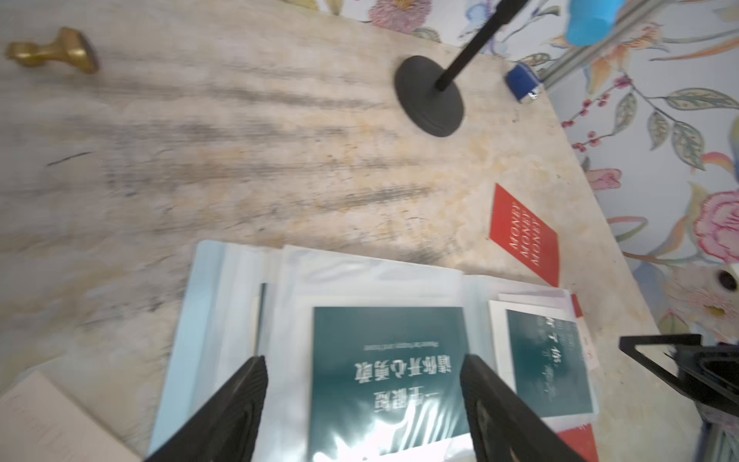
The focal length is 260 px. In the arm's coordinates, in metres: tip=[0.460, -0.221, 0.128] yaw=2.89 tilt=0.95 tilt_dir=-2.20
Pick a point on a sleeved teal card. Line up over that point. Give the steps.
Sleeved teal card: at (389, 376)
Going straight down, the gripper lands at: (299, 355)
Gap right in the picture ≈ 0.067 m
Gap up in the picture ≈ -0.016 m
Picture right, in the arm's axes = (cos(yaw), sin(yaw)) = (cos(2.89), sin(2.89)) = (-0.969, 0.249)
Picture up, in the arm's axes = (-sin(yaw), cos(yaw)) = (-0.249, -0.969)
Move = gap right * picture right + gap up * picture up = 0.067 * (-0.969, 0.249) + (-0.016) * (-0.249, -0.969) = (-0.061, 0.032) m
Goal = tip + move = (0.460, -0.221) + (-0.061, 0.032) = (0.399, -0.189) m
Distance to move = sqrt((-0.061)^2 + 0.032^2) = 0.069 m
Lined up before moving (within 0.02 m)? 0.069 >= 0.02, so no
